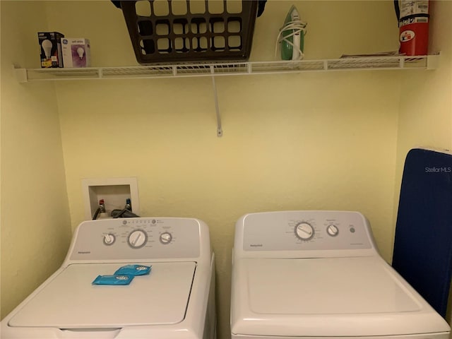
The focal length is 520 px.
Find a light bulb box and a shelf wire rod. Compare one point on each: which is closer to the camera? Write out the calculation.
Light bulb box: at (50, 49), depth ≈ 197.7 cm
Shelf wire rod: at (217, 109), depth ≈ 218.8 cm
Compare the depths: 197.7 < 218.8
Answer: light bulb box
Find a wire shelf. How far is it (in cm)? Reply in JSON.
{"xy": [225, 69], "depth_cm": 209.3}
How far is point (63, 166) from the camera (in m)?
2.300
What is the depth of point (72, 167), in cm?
231.5
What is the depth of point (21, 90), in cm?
198.8
